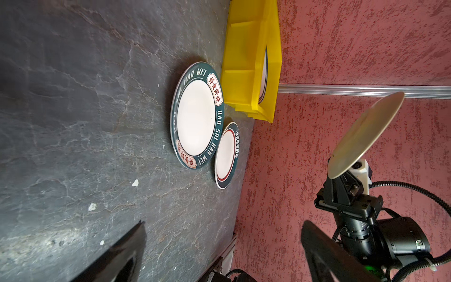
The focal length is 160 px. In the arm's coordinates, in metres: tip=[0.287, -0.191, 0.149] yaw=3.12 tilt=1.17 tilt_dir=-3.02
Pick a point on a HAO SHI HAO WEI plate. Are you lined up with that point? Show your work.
HAO SHI HAO WEI plate: pixel (198, 101)
Where the gripper would land, going straight down: (79, 179)
Gap right in the image ~ 0.195 m
Gap up in the image ~ 0.046 m
Image right, in the arm's axes = (cos(yaw), sin(yaw)) = (cos(3.12), sin(3.12)) = (-1.000, 0.022)
Image up, in the arm's axes = (-sin(yaw), cos(yaw)) = (-0.022, -1.000)
Move = gap right * image right + gap up * image up = 0.195 * (-1.000, 0.022) + 0.046 * (-0.022, -1.000) = (-0.196, -0.042) m
Goal = tip + move = (0.287, -0.191) + (-0.196, -0.042) = (0.091, -0.233) m
Length of the move = sqrt((-0.196)**2 + (-0.042)**2) = 0.200 m
Lined up (within 0.02 m)? 0.200 >= 0.02, so no
